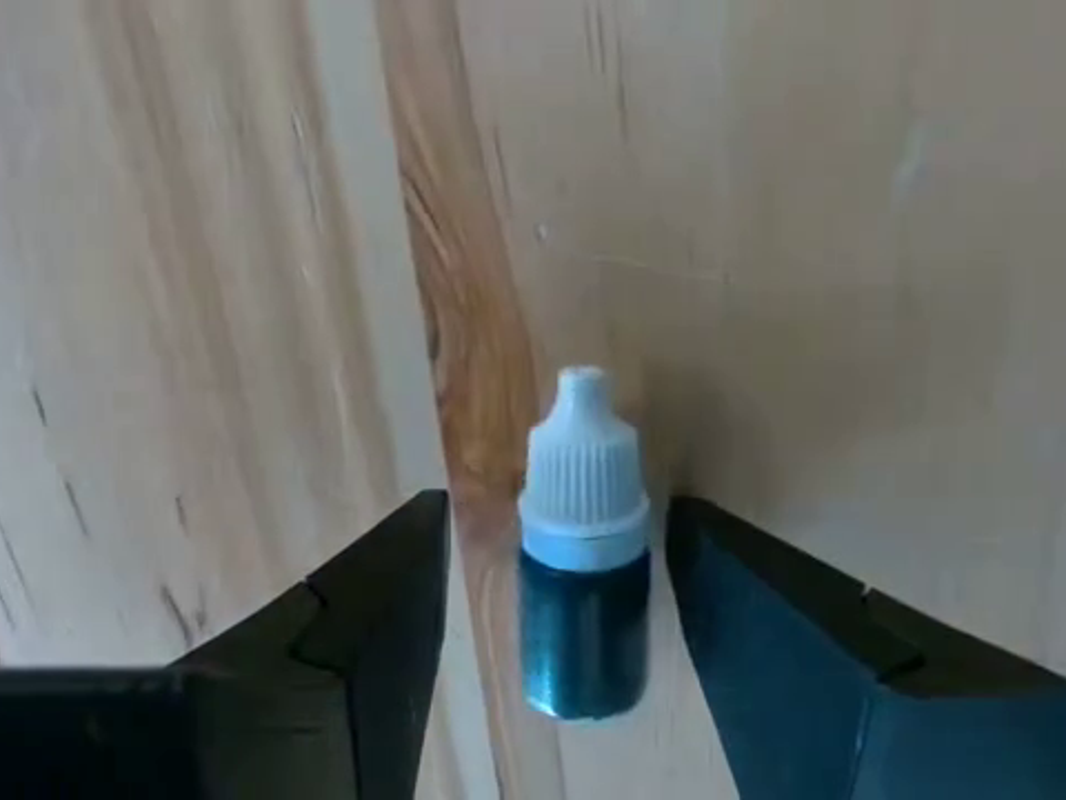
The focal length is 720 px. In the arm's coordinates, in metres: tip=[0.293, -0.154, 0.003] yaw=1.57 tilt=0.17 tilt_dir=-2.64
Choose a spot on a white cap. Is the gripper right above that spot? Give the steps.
White cap: pixel (582, 474)
Where the gripper would land: (574, 531)
Error right in the image ≈ 0.001 m
Error up in the image ≈ 0.013 m
Image right, in the arm's axes = (cos(yaw), sin(yaw)) = (cos(1.57), sin(1.57)) = (0.001, 1.000)
Image up, in the arm's axes = (-sin(yaw), cos(yaw)) = (-1.000, 0.001)
Move = error right × image right + error up × image up = 0.001 × (0.001, 1.000) + 0.013 × (-1.000, 0.001) = (-0.013, 0.001) m
Goal = tip + move = (0.293, -0.154) + (-0.013, 0.001) = (0.280, -0.153) m
Distance to move = √((-0.013)² + 0.001²) = 0.013 m
Lined up (within 0.02 m)? 0.013 < 0.02, so yes
